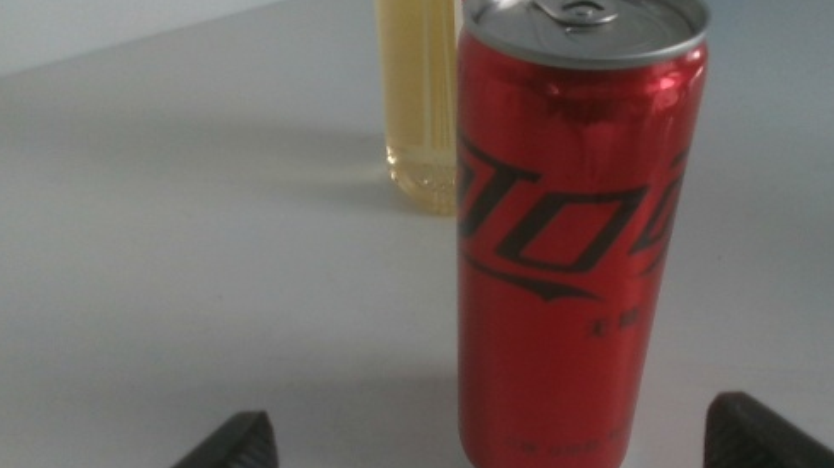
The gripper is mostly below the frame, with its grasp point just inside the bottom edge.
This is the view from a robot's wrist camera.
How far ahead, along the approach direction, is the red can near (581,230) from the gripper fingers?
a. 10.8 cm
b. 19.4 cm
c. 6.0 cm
c.
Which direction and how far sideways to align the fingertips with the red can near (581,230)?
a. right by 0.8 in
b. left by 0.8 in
a.
